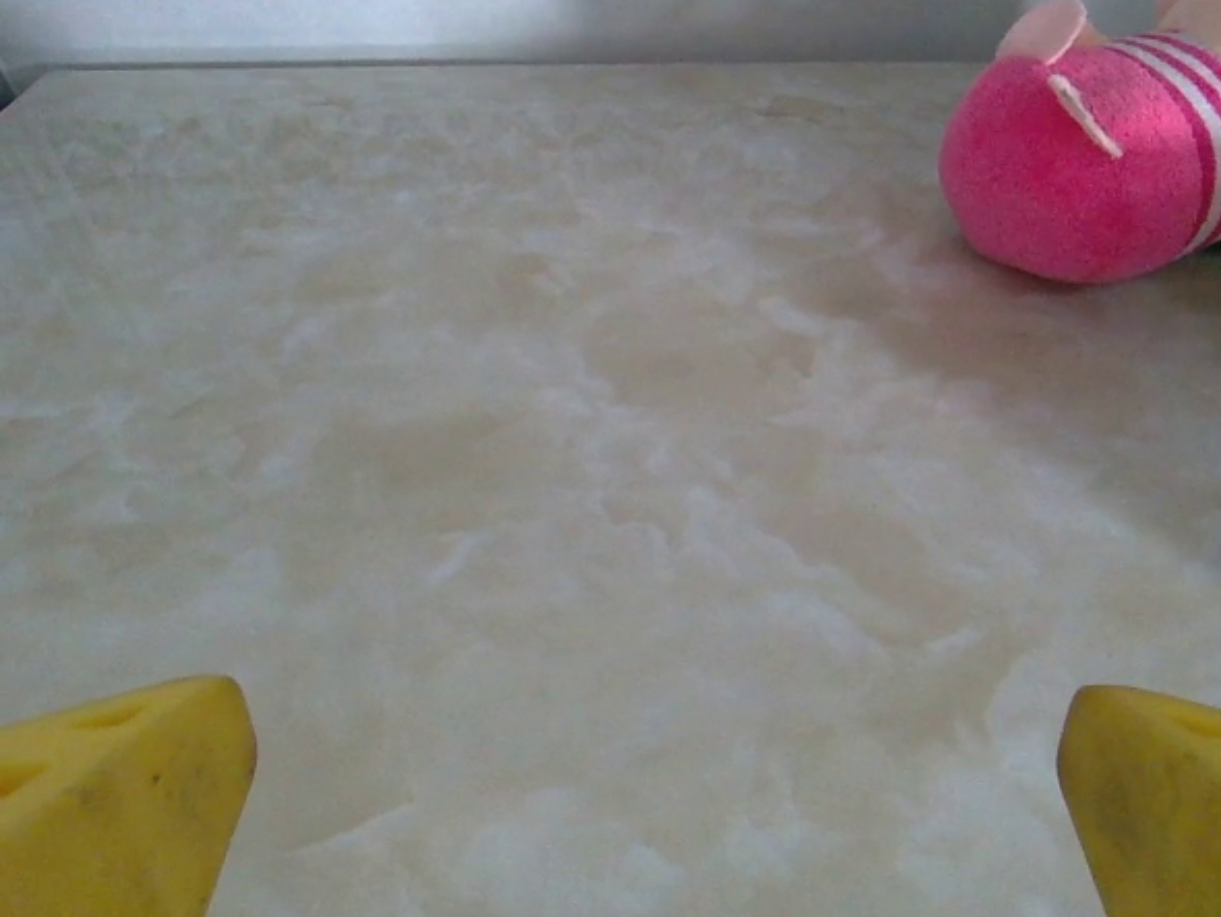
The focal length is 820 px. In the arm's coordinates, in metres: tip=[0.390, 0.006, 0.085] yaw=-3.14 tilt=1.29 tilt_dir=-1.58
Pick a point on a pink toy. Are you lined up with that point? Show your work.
Pink toy: pixel (1102, 160)
Going straight down, the gripper lands: below the picture
Error right in the picture: about 0.128 m
Error up in the picture: about 0.179 m
Picture right, in the arm's axes = (cos(yaw), sin(yaw)) = (cos(-3.14), sin(-3.14)) = (-1.000, -0.002)
Picture up, in the arm's axes = (-sin(yaw), cos(yaw)) = (0.002, -1.000)
Move = error right * picture right + error up * picture up = 0.128 * (-1.000, -0.002) + 0.179 * (0.002, -1.000) = (-0.128, -0.179) m
Goal = tip + move = (0.390, 0.006) + (-0.128, -0.179) = (0.262, -0.173) m
Distance to move = sqrt((-0.128)^2 + (-0.179)^2) = 0.220 m
Lined up (within 0.02 m)? 0.220 >= 0.02, so no
